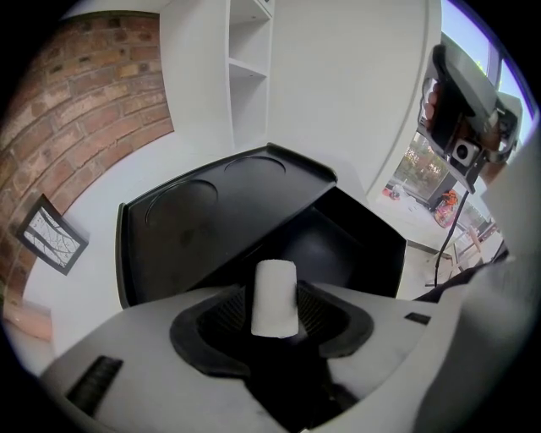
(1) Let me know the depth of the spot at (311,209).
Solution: 206 mm.
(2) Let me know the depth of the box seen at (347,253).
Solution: 160 mm.
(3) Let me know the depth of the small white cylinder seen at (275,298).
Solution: 89 mm.
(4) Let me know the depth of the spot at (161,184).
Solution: 132 mm.
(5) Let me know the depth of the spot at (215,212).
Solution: 119 mm.
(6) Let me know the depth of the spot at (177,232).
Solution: 101 mm.
